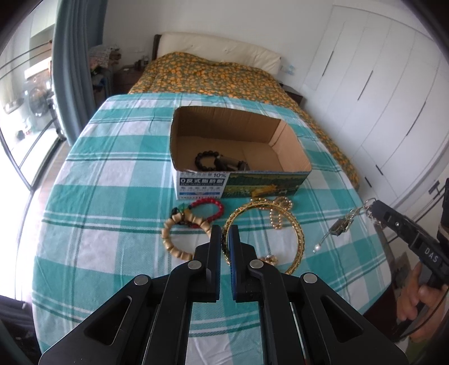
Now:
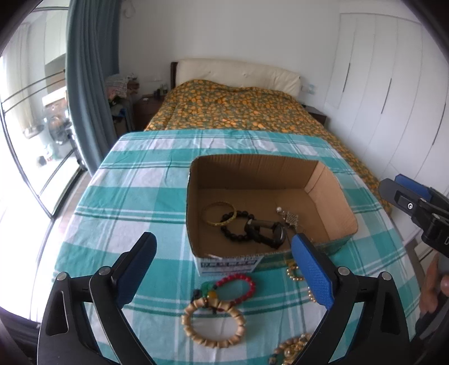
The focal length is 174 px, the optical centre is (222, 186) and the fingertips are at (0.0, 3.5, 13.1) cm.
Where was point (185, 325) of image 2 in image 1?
[164, 238]
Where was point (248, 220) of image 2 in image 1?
[218, 156]
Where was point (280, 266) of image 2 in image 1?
[244, 194]
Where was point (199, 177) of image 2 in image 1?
[180, 122]
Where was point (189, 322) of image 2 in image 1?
[168, 236]
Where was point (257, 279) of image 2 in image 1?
[225, 204]
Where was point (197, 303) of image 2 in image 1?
[175, 217]
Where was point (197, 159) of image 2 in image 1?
[179, 108]
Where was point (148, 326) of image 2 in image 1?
[131, 245]
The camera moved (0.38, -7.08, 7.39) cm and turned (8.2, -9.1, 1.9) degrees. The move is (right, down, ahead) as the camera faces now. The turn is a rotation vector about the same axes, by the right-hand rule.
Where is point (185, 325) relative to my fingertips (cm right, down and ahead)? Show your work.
Match in image 1: (164, 238)
Lens distortion: too large to triangulate
Depth ≈ 18.1 cm
Right of the camera ≈ -5.3 cm
Down from the camera ≈ 19.5 cm
From the fingertips = (right, down, depth) - fingertips = (-5.3, 19.5, 18.1) - (0.0, 3.5, 13.1) = (-5.3, 16.0, 5.0) cm
Between the fingers? no
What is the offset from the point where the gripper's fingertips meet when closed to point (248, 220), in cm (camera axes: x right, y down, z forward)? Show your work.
Match in image 1: (218, 156)
Lens distortion: small
Without the rotation = (218, 156) rotated by (-8.2, 9.1, -1.9) degrees = (245, 181)
Shift in y = 181 - 220 = -39 px
Pixels from centre = 181 - 186 = -5 px
Depth = (focal length × move down - pixels from centre × move ahead) / shift = (174 × (-7.08) - (-5) × 7.39) / (-39) = (-1231.92 - (-36.95)) / (-39) = -1194.97 / (-39) = 30.6 cm
Right of the camera ≈ 4.6 cm
Down from the camera ≈ 6.2 cm
From the fingertips = (right, down, depth) - fingertips = (4.6, 6.2, 30.6) - (0.0, 3.5, 13.1) = (4.6, 2.7, 17.5) cm
Between the fingers? no
